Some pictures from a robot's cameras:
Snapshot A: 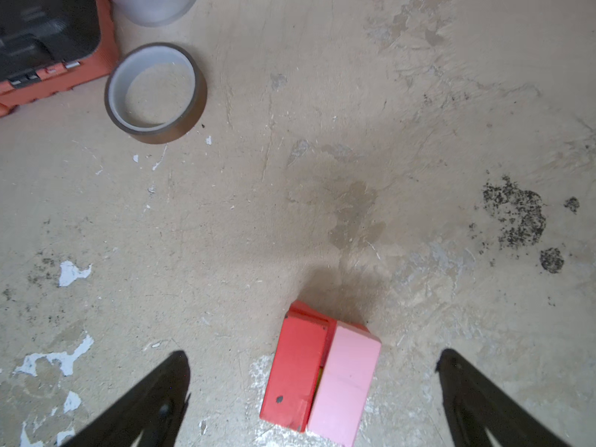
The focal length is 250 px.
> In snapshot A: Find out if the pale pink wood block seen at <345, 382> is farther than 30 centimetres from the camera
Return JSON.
{"estimate": false}
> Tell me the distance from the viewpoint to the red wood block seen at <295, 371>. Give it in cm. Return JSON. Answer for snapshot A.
{"estimate_cm": 15.9}
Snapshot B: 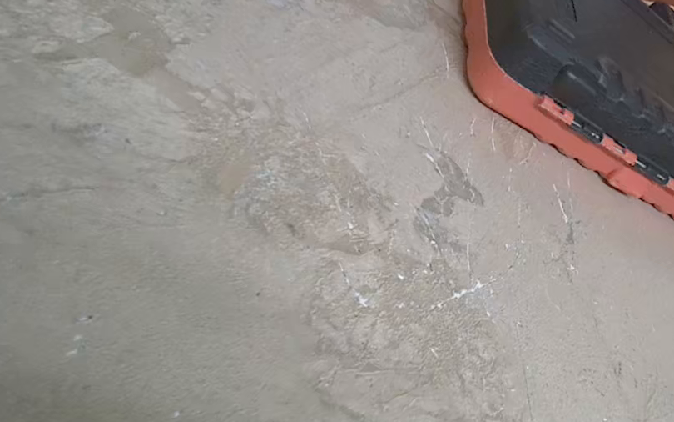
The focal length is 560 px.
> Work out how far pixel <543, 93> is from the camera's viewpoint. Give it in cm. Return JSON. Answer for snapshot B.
{"estimate_cm": 30.6}
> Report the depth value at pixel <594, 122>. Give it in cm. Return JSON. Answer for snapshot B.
{"estimate_cm": 31.6}
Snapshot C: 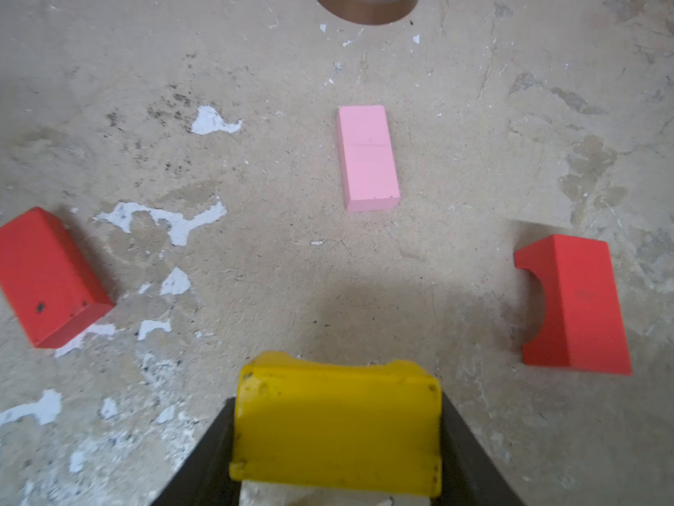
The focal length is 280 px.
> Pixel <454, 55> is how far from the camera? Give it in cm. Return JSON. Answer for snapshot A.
{"estimate_cm": 23.0}
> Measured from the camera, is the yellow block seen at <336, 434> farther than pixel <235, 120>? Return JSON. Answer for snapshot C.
{"estimate": false}
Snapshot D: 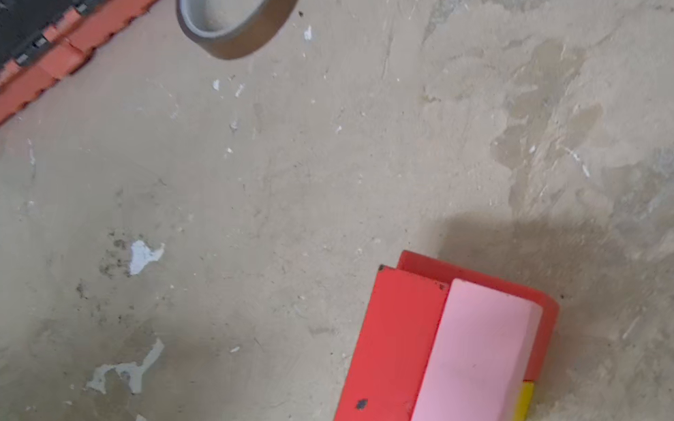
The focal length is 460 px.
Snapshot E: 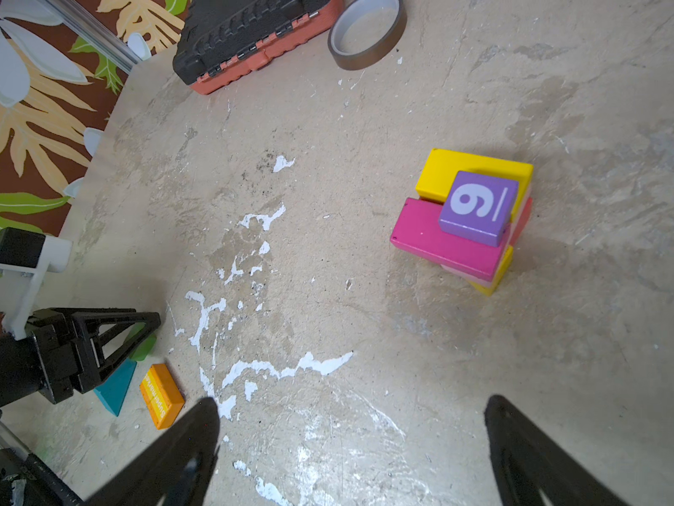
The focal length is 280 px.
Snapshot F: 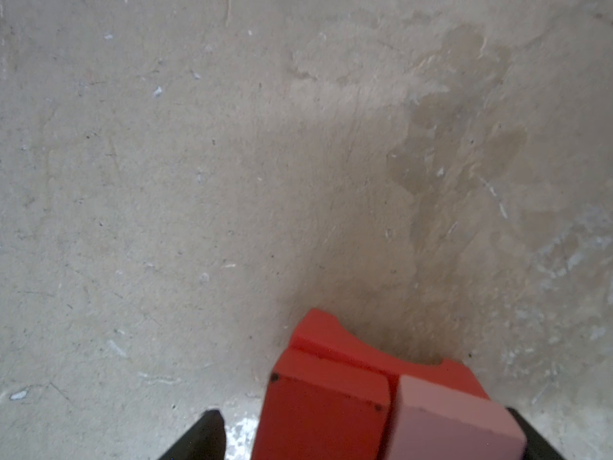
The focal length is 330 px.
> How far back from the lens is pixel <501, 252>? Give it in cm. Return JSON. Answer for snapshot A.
{"estimate_cm": 19.5}
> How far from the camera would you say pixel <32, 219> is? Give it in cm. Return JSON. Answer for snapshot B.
{"estimate_cm": 19.0}
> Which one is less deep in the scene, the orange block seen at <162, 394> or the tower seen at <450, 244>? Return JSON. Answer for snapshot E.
{"estimate": "tower"}
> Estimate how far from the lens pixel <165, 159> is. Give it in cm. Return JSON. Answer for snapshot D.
{"estimate_cm": 34.3}
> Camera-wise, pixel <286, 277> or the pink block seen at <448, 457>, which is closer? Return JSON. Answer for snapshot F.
{"estimate": "pink block seen at <448, 457>"}
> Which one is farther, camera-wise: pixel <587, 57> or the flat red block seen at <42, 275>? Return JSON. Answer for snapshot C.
{"estimate": "pixel <587, 57>"}
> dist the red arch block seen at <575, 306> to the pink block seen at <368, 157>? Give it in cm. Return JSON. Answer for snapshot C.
{"estimate_cm": 12.3}
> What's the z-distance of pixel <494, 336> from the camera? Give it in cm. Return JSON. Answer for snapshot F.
{"estimate_cm": 10.9}
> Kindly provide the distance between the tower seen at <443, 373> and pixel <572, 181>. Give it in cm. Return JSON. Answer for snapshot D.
{"estimate_cm": 9.5}
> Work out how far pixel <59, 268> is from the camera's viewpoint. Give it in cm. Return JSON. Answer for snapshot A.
{"estimate_cm": 23.8}
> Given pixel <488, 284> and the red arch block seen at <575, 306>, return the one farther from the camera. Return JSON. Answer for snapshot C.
{"estimate": "pixel <488, 284>"}
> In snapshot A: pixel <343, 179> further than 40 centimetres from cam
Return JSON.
{"estimate": false}
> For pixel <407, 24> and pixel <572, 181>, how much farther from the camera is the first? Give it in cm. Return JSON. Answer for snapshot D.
{"estimate_cm": 7.8}
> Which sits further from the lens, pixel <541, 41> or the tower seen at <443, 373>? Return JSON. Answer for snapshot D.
{"estimate": "pixel <541, 41>"}
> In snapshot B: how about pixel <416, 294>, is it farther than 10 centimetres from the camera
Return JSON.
{"estimate": true}
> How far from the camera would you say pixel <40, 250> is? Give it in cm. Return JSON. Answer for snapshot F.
{"estimate_cm": 14.5}
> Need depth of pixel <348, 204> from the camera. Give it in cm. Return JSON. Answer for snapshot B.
{"estimate_cm": 24.3}
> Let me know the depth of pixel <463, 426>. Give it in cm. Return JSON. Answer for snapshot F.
{"estimate_cm": 7.0}
